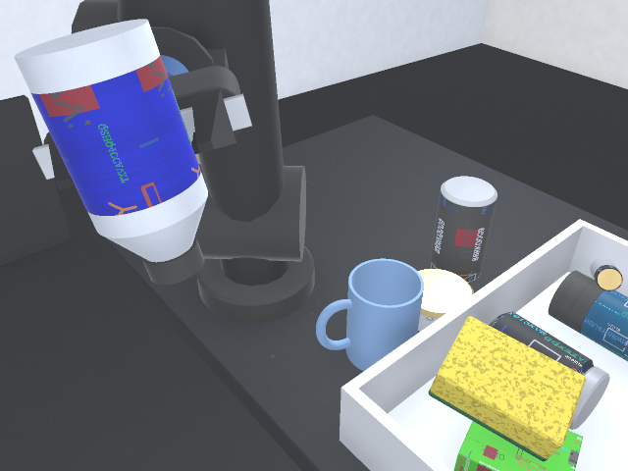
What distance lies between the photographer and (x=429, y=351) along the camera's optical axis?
1.811ft

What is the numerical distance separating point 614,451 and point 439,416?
0.160 metres

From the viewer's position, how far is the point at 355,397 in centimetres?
48.0

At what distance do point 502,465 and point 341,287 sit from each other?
0.962ft

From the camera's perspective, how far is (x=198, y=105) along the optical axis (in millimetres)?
304

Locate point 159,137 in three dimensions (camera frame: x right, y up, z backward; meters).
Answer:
(-0.069, 0.043, -0.255)

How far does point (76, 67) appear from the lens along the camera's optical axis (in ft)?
0.754

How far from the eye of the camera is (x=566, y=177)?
2676 mm

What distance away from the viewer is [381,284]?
61.7cm

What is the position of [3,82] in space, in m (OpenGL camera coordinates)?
(-1.342, 0.660, -2.504)

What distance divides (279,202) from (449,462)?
299mm

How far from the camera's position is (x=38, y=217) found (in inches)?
84.39

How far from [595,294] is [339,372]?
0.287 m

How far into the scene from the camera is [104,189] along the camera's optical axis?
25.7 centimetres

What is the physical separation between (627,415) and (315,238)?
0.426m

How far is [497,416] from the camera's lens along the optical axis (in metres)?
0.460

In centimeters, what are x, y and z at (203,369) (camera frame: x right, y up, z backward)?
(-33.3, -40.5, -173.3)
